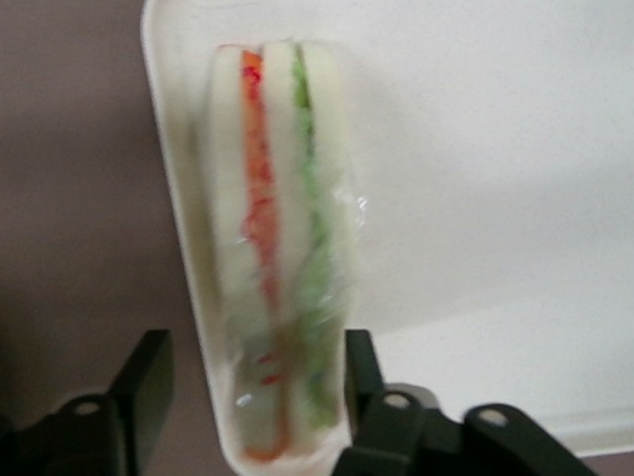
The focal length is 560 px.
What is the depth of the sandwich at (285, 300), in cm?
18.8
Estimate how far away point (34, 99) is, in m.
0.237
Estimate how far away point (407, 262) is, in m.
0.265
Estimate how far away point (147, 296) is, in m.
0.267
